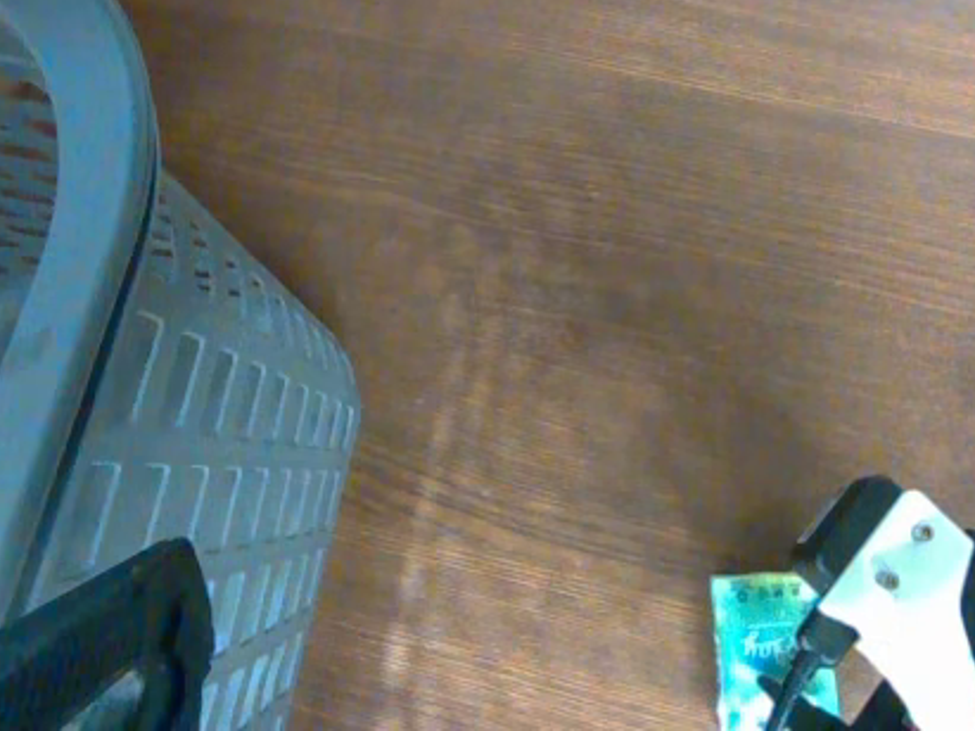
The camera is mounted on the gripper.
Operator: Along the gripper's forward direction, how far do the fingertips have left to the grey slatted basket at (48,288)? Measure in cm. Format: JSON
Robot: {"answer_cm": 6.6}
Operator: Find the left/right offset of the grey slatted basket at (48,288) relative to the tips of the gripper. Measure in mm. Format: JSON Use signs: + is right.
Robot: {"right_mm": -107}
